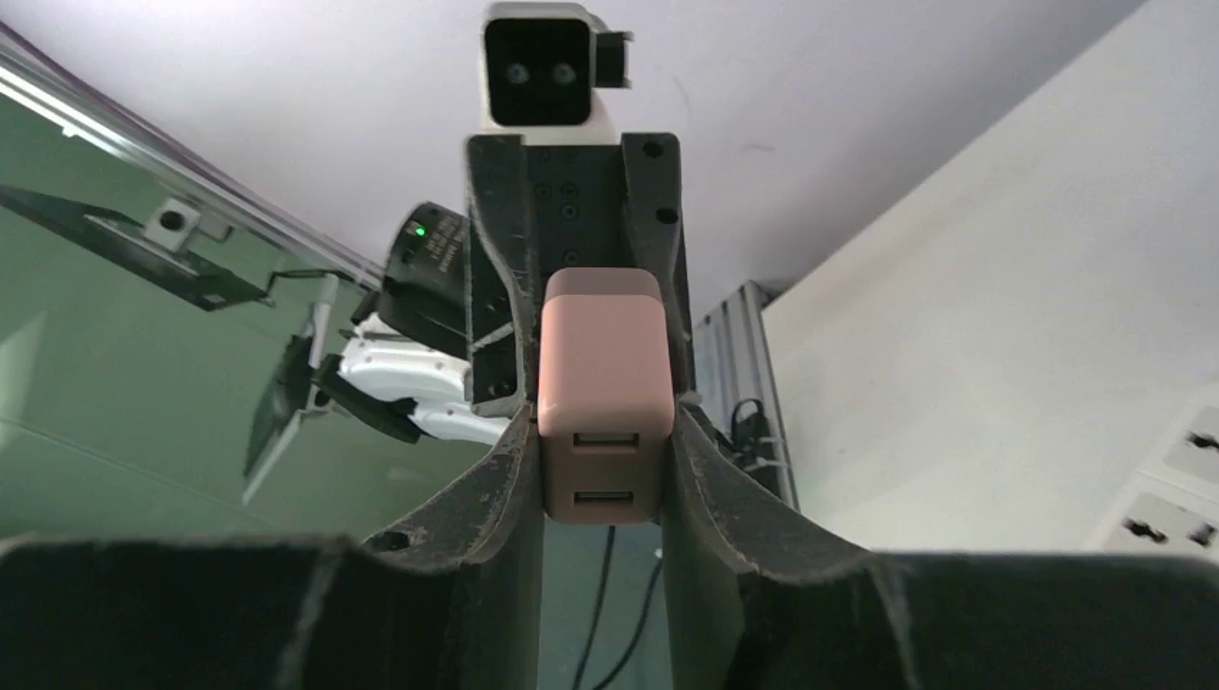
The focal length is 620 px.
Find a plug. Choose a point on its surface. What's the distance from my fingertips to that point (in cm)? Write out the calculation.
Where the fingertips would meet: at (608, 415), depth ~ 14.9 cm
Plug: at (604, 388), depth ~ 11.4 cm
Ahead = object depth - fingertip depth = 11.4 - 14.9 = -3.5 cm
Right of the fingertips ~ 0.0 cm
Down from the fingertips ~ -0.9 cm
Straight-line distance = sqrt(ahead**2 + right**2 + down**2) = sqrt((-3.5)**2 + 0.0**2 + (-0.9)**2) = 3.6 cm
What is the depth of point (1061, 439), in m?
0.360
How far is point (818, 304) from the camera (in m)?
0.619
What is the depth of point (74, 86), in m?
0.620
